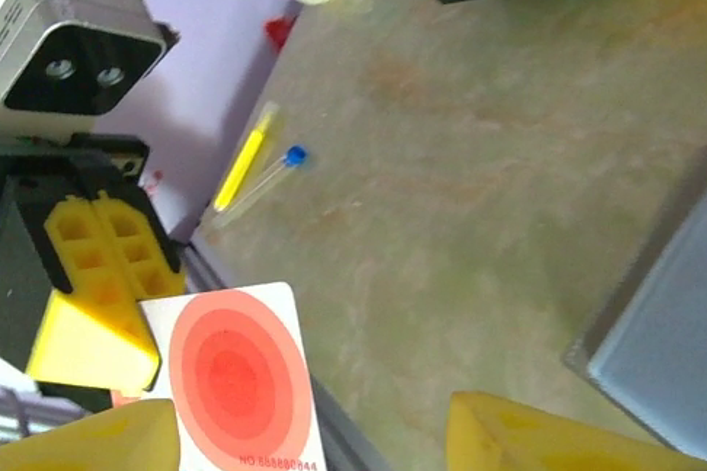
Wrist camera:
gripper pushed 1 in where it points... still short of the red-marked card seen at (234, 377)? yes
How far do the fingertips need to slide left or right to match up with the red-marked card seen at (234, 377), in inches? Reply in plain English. Laterally, the red-marked card seen at (234, 377) lies away from the gripper tips by 0.8 in to the left.
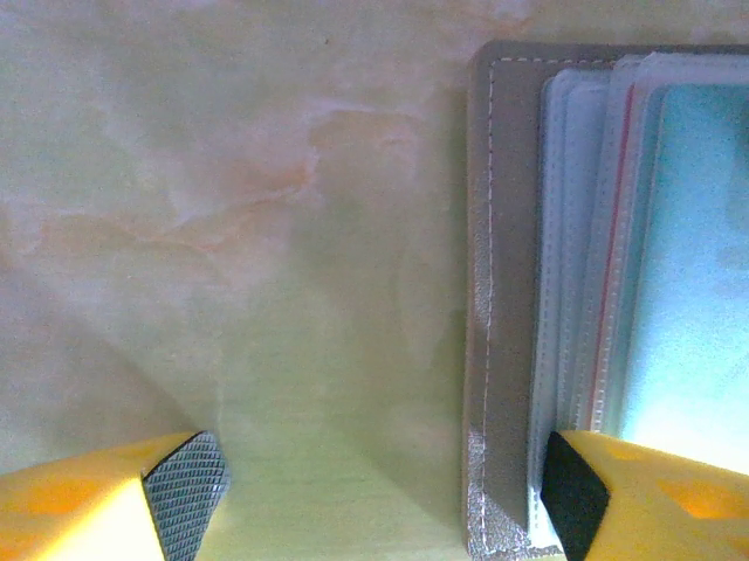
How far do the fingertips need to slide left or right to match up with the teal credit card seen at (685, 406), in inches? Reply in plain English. Laterally, the teal credit card seen at (685, 406) lies away from the gripper tips by 2.5 in to the right.
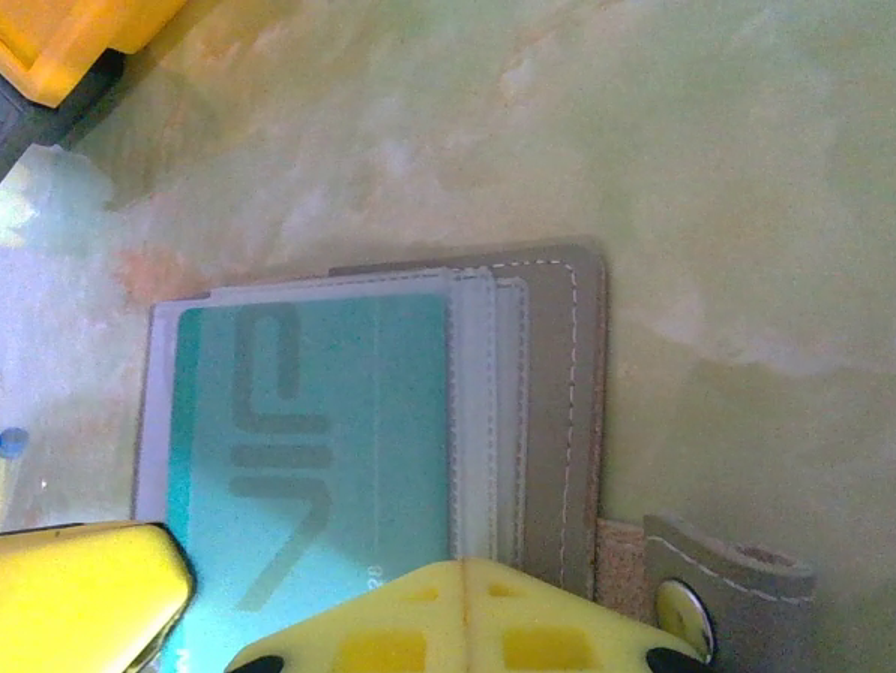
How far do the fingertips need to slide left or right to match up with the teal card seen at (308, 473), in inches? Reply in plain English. Laterally, the teal card seen at (308, 473) lies away from the gripper tips by 1.2 in to the left.
